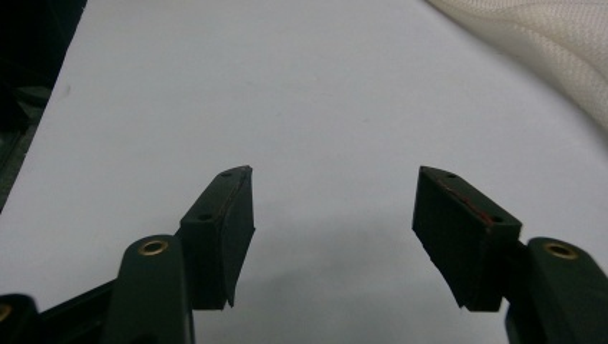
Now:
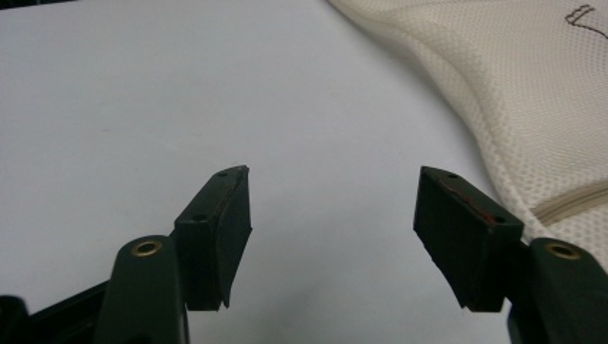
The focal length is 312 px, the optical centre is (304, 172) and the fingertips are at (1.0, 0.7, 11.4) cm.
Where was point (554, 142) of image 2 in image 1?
out of view
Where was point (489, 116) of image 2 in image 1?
out of view
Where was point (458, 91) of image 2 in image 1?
[585, 79]
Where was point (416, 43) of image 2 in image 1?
[537, 36]
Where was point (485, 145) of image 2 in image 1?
out of view
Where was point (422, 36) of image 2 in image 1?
[545, 30]
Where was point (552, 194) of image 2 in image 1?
out of view
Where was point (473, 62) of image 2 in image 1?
[606, 52]
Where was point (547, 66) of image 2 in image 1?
out of view
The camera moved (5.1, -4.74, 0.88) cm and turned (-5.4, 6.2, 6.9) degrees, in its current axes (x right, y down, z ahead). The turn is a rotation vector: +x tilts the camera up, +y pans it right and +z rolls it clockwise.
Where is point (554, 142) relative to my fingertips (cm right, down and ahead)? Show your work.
Match in image 1: out of view, so can't triangulate
Depth by eye: about 19.4 cm
Right of the camera: about 15.7 cm
Down from the camera: about -1.9 cm
Offset = (right, down, depth) - fingertips = (15.7, -1.9, 19.4) - (1.0, 0.7, 11.4) = (14.7, -2.6, 8.0) cm
Would closing now pinch that exact spot? no
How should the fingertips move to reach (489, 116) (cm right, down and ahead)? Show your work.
Match in image 1: out of view, so can't triangulate
Depth by eye: about 19.9 cm
Right of the camera = (x - centre x) * depth / focal length = (489 - 304) * 19.9 / 312 = 11.8 cm
Down from the camera = (y - centre y) * depth / focal length = (116 - 172) * 19.9 / 312 = -3.6 cm
Offset = (right, down, depth) - fingertips = (11.8, -3.6, 19.9) - (1.0, 0.7, 11.4) = (10.8, -4.3, 8.5) cm
Would closing now pinch that exact spot? no
